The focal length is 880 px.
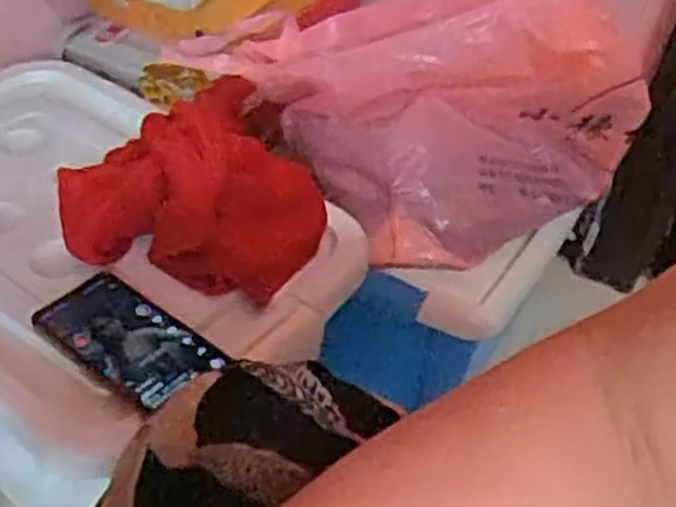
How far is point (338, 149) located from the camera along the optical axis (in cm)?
87.3

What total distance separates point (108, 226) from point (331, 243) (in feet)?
0.615

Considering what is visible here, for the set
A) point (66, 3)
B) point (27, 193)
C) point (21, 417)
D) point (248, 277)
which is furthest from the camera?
point (66, 3)

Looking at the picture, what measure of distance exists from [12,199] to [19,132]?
0.321 feet

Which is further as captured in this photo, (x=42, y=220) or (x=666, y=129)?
(x=666, y=129)

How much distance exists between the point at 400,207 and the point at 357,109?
0.335ft

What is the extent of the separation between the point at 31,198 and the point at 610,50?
1.710 feet

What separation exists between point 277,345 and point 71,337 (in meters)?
0.157

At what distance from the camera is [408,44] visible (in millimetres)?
799

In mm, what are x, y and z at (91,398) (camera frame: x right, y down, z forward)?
(-172, 101, 597)

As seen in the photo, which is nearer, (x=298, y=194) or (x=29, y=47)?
(x=298, y=194)

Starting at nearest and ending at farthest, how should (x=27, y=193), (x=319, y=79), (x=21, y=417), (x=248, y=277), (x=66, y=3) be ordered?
(x=21, y=417) < (x=248, y=277) < (x=27, y=193) < (x=319, y=79) < (x=66, y=3)

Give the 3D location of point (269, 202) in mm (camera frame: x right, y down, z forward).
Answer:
(-57, -42, 730)

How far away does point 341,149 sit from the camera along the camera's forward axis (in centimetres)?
87.3

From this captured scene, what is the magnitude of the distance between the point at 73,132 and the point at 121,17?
0.724 feet

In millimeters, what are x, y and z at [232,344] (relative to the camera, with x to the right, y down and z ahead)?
(-81, 70, 671)

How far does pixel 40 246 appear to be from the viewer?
714 millimetres

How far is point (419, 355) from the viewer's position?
0.839m

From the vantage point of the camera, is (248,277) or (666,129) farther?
(666,129)

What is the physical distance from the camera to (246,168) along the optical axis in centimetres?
72.6

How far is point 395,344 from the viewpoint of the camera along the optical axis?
826 millimetres

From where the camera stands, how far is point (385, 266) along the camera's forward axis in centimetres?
84.6

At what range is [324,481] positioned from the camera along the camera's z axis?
30.1cm
